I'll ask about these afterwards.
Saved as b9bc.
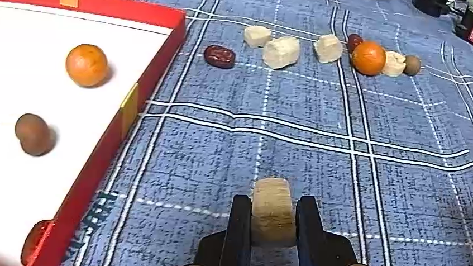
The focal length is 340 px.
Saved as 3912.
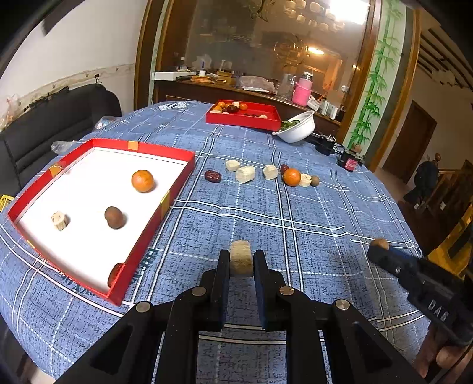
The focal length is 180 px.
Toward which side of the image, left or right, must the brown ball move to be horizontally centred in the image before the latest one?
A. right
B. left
A. right
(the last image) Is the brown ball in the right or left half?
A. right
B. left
B. left
